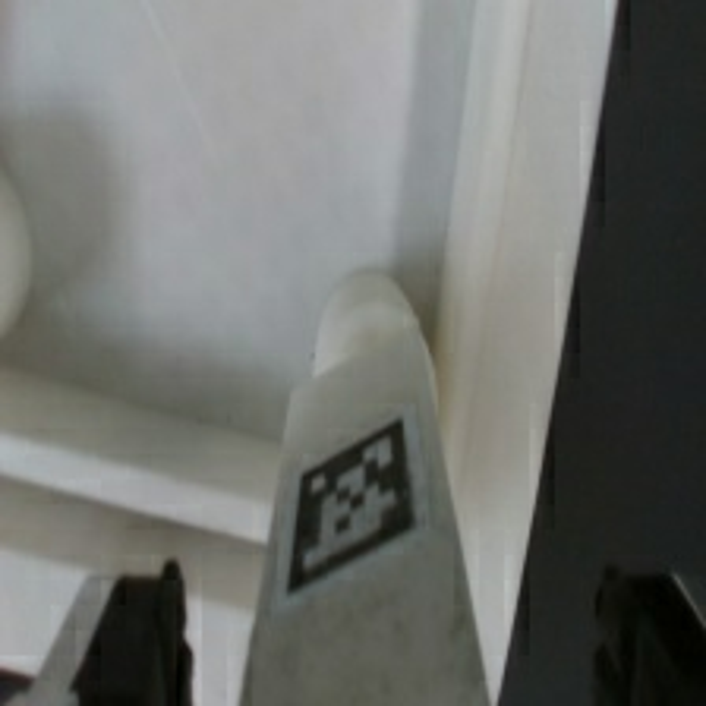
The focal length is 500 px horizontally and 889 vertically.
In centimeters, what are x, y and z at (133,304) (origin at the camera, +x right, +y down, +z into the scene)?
(-6.4, -0.7, 14.3)

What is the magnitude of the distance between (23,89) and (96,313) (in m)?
0.038

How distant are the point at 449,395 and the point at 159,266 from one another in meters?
0.084

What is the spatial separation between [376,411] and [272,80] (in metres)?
0.070

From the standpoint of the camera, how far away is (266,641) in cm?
7.1

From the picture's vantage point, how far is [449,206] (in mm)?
145

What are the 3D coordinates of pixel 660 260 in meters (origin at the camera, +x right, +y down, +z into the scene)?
(0.094, -0.015, 0.155)

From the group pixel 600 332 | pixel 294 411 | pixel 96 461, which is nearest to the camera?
pixel 294 411

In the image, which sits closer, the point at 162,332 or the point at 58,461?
the point at 58,461

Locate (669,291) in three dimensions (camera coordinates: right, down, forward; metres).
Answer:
(0.098, -0.010, 0.157)

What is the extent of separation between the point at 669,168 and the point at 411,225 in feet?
0.261

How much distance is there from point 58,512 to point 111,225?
0.045 metres

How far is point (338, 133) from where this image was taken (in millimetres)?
141

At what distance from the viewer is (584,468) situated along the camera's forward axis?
6.47 inches

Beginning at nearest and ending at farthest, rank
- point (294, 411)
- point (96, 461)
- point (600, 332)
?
1. point (294, 411)
2. point (96, 461)
3. point (600, 332)

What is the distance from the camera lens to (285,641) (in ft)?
0.228

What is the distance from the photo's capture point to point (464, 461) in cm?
13.3

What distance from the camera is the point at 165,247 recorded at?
0.464 feet

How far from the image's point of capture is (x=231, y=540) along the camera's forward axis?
0.441 feet

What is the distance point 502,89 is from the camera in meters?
0.117

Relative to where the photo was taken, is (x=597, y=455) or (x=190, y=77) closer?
(x=190, y=77)
